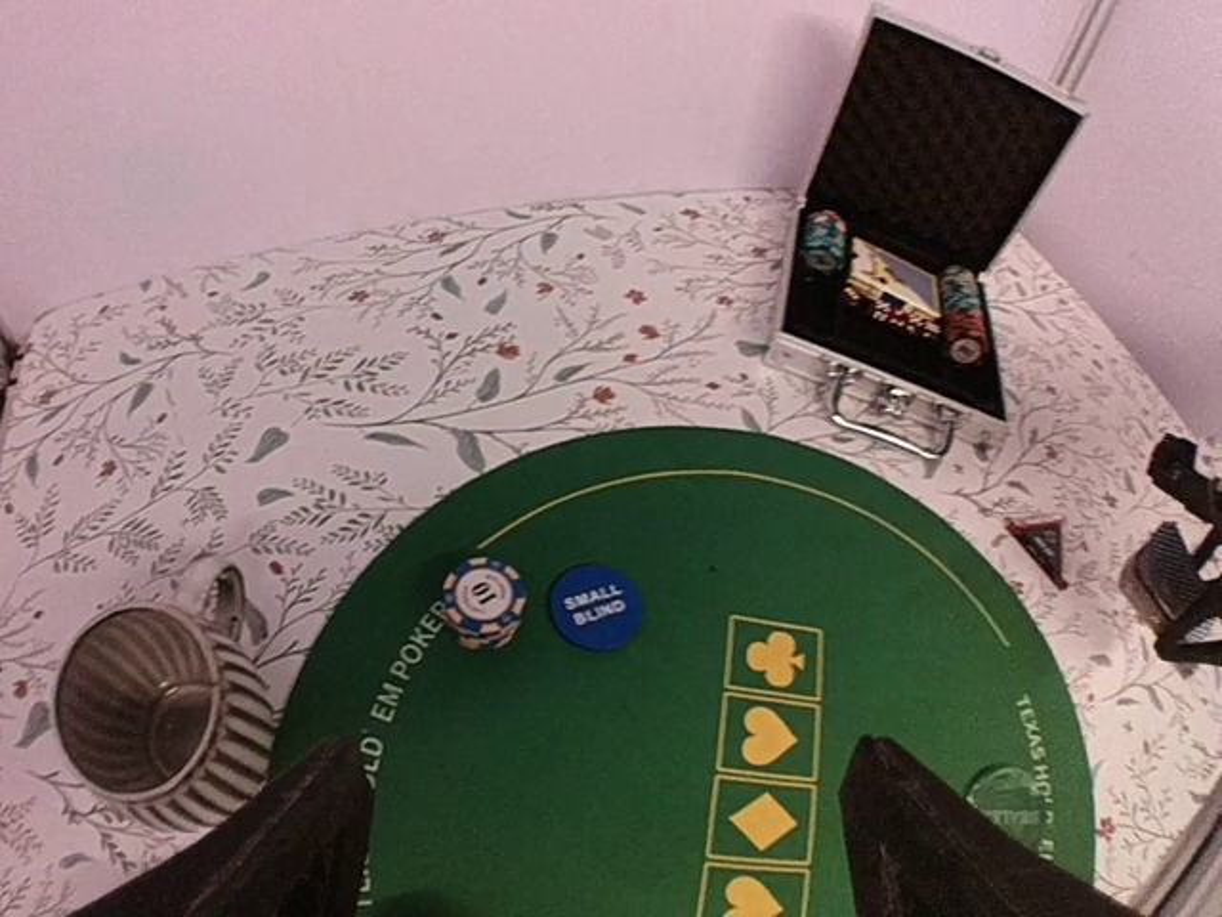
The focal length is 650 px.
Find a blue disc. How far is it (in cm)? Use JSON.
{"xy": [596, 600], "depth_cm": 33.9}
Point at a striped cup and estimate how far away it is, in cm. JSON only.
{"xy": [163, 711], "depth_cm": 25.3}
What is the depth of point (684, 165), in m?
0.580
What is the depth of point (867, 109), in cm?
46.9
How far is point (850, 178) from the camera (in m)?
0.534
